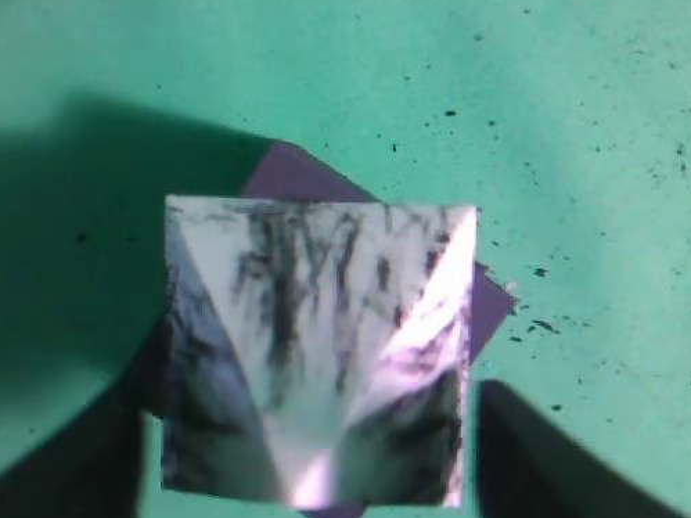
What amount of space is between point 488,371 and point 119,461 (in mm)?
137

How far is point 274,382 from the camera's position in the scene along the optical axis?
0.11m

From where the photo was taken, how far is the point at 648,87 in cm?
20.3

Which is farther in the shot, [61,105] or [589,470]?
[61,105]

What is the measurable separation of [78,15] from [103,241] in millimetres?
69

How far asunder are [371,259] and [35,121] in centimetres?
13.9

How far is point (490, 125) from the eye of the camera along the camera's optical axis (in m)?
0.20

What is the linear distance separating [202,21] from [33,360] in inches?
4.63

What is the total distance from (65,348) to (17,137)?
6.7cm

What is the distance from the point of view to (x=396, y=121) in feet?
0.67

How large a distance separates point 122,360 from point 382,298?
124mm

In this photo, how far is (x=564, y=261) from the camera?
20.9 centimetres

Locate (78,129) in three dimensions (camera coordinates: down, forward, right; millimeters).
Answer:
(-40, 203, -82)

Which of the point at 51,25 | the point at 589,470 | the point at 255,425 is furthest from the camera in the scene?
the point at 51,25

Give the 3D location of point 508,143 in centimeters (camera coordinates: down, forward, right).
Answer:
(-3.5, 20.5, 4.9)

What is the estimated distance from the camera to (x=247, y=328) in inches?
4.44

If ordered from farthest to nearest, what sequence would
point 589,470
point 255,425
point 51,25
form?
point 51,25
point 255,425
point 589,470

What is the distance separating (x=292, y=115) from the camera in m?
0.20

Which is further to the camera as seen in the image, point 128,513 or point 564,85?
point 564,85

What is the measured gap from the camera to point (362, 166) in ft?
0.67

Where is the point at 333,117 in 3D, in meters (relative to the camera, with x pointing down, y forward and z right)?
(-0.043, 0.203, -0.004)

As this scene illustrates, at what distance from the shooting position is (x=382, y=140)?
204 mm

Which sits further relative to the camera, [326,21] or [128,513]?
[326,21]
